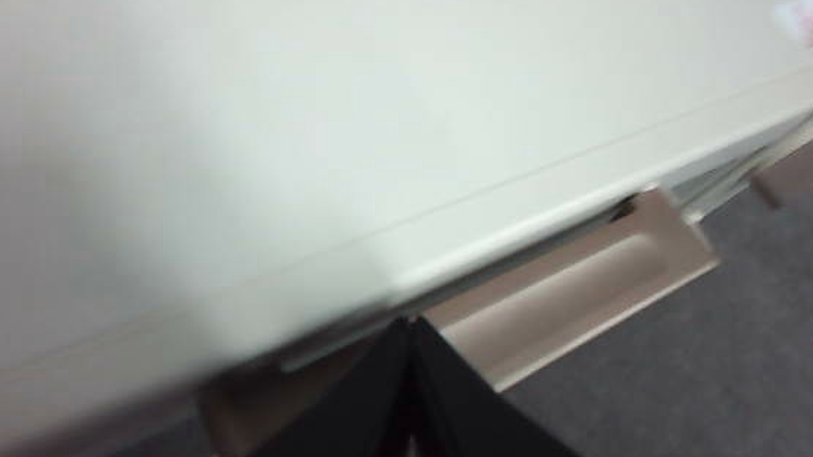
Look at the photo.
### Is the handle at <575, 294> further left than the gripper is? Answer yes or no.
No.

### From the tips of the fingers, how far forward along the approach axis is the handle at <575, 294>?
Around 1.7in.

